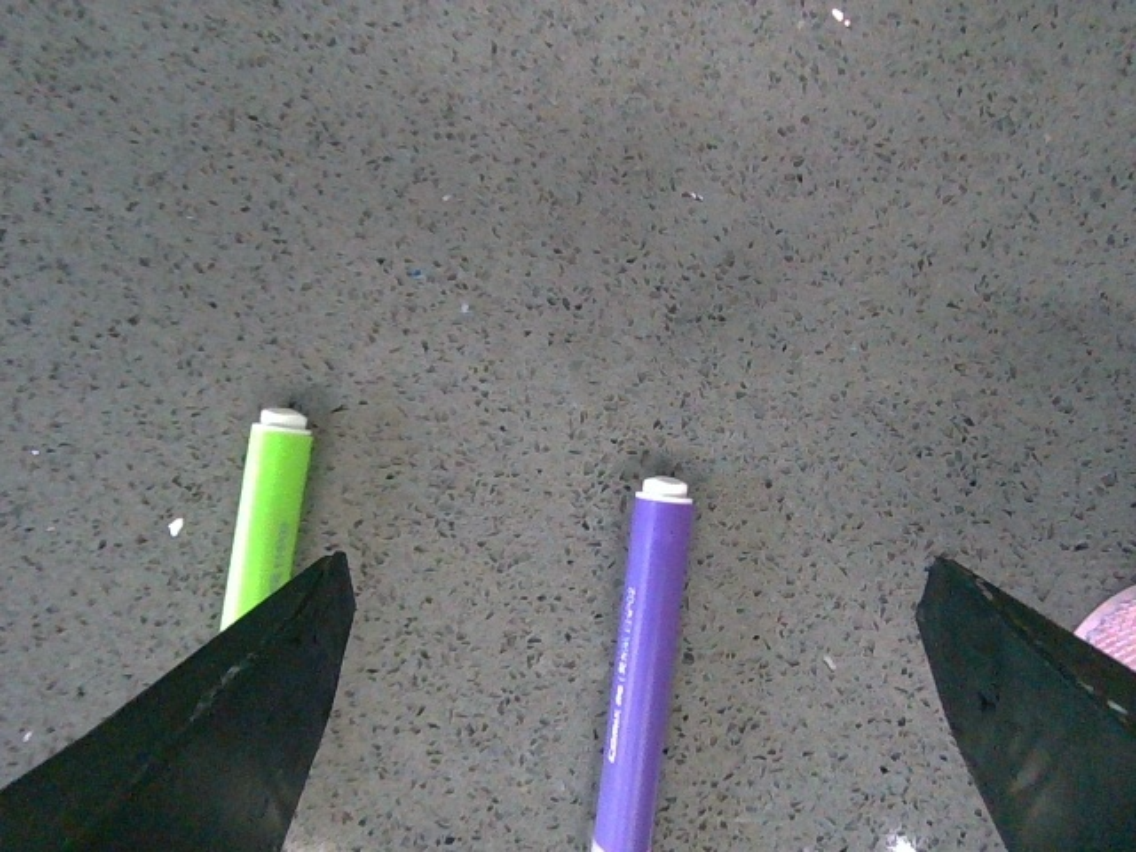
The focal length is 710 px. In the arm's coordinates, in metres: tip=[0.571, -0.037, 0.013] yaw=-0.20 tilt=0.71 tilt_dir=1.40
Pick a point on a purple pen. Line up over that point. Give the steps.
Purple pen: pixel (643, 655)
Where the gripper would land: (601, 578)
Gap right in the picture ≈ 0.011 m
Gap up in the picture ≈ -0.019 m
Picture right, in the arm's axes = (cos(yaw), sin(yaw)) = (cos(-0.20), sin(-0.20)) = (0.980, -0.199)
Picture up, in the arm's axes = (-sin(yaw), cos(yaw)) = (0.199, 0.980)
Move = gap right × picture right + gap up × picture up = 0.011 × (0.980, -0.199) + (-0.019) × (0.199, 0.980) = (0.007, -0.021) m
Goal = tip + move = (0.571, -0.037) + (0.007, -0.021) = (0.578, -0.058) m
Length of the move = √(0.007² + (-0.021)²) = 0.022 m
Lined up to begin with (within 0.02 m)? 0.022 ≥ 0.02, so no
